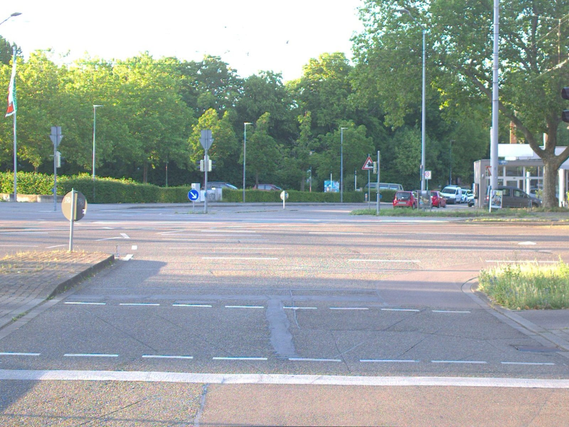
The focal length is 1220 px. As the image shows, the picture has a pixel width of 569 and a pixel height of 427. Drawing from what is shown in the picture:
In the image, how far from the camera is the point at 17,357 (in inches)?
443

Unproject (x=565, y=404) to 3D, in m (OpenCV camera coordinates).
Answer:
(2.14, 1.45, 9.29)

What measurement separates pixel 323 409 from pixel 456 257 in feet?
58.4

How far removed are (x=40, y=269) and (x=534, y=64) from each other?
5737 centimetres

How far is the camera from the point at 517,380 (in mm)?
10463

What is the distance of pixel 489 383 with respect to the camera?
1020 centimetres

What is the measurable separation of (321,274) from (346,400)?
12.7 m

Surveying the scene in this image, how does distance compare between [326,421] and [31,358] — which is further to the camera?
[31,358]

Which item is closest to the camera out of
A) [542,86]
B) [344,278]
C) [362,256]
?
[344,278]

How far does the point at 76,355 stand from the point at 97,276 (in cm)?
853

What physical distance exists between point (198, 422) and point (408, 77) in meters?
58.4

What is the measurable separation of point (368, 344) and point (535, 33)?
59468 millimetres

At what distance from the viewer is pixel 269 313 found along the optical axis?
15404 millimetres

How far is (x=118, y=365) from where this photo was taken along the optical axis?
35.3ft

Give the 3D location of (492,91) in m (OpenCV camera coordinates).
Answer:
(12.50, -7.24, 73.08)

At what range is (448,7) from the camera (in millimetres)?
63896

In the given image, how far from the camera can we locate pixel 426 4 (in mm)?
70700

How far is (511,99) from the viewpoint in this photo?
243 feet

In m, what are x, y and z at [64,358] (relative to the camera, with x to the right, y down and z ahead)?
(-2.02, 1.32, 11.21)

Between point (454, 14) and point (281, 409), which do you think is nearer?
point (281, 409)

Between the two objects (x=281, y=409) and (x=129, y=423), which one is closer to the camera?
(x=129, y=423)

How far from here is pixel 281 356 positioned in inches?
463

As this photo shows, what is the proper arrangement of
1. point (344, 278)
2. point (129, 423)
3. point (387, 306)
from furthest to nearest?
point (344, 278)
point (387, 306)
point (129, 423)
